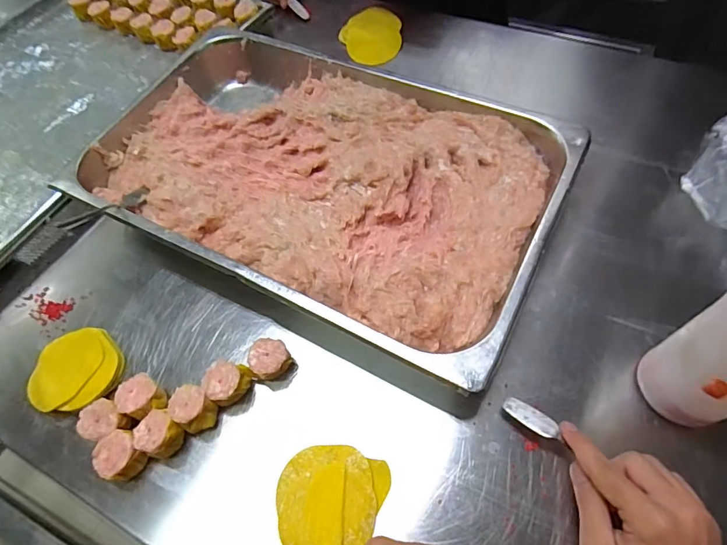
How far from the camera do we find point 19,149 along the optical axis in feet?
2.114

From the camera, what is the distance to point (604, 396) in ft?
1.331

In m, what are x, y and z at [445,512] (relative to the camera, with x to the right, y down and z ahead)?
(0.068, 0.199, 0.368)

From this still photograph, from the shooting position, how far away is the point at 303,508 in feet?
1.221

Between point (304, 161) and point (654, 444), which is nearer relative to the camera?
point (654, 444)

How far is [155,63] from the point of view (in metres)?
0.719

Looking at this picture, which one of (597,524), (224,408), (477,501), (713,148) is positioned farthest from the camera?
(713,148)

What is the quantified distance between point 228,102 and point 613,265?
1.815 ft

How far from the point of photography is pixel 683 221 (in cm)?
50.7

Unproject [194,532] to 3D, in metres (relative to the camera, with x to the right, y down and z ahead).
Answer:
(-0.147, 0.227, 0.387)

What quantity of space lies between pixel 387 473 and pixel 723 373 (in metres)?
0.266

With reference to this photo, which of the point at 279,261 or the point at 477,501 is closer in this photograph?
the point at 477,501

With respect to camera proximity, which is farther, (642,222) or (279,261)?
(642,222)

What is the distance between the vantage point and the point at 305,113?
0.555 m

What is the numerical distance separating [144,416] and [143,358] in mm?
74

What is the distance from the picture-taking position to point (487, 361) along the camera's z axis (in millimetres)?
361

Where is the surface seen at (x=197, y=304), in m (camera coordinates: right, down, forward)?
(-0.184, 0.036, 0.489)

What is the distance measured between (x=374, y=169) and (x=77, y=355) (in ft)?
1.214

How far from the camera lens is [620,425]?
1.306 ft

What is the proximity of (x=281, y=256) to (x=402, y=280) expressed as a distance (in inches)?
4.93

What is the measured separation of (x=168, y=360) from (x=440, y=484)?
0.962ft

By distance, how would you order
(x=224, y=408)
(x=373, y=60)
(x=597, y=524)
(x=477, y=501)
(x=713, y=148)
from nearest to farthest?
(x=597, y=524)
(x=477, y=501)
(x=224, y=408)
(x=713, y=148)
(x=373, y=60)

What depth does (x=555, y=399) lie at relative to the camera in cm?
40.3
